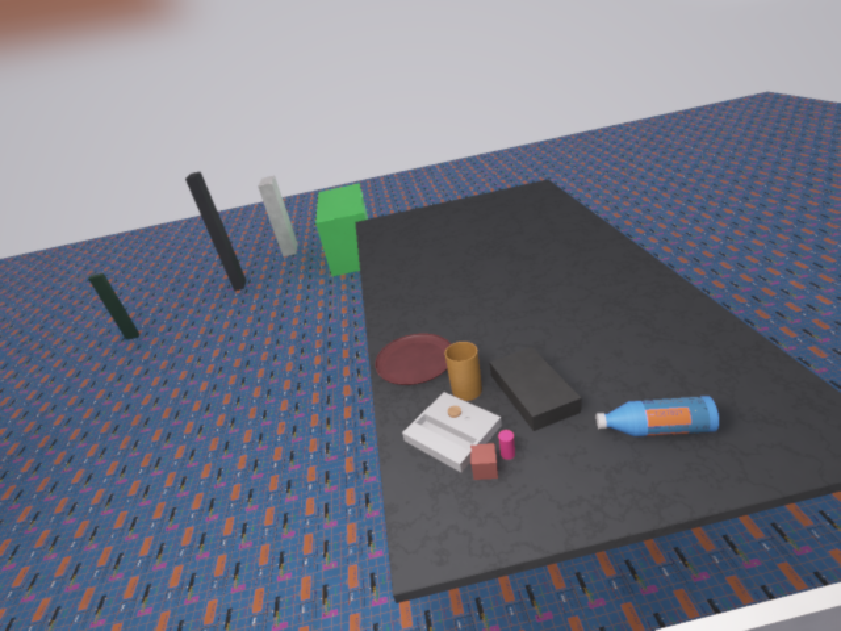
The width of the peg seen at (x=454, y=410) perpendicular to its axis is 0.031 metres.
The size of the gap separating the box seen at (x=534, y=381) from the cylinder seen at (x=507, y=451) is 0.065 metres.
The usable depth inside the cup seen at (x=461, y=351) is 0.114 metres.
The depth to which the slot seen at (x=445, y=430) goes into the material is 0.022 metres.
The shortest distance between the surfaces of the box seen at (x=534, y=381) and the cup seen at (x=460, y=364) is 0.035 metres.
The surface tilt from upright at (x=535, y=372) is 90°.
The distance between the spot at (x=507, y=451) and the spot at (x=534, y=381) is 0.190 metres.
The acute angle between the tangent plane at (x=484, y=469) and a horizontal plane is 89°.
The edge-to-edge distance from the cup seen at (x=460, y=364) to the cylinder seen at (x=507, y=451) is 0.164 metres.
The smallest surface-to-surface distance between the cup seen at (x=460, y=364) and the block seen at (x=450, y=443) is 0.017 metres.
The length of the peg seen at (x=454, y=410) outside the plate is 0.008 metres.
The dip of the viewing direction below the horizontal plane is 32°.
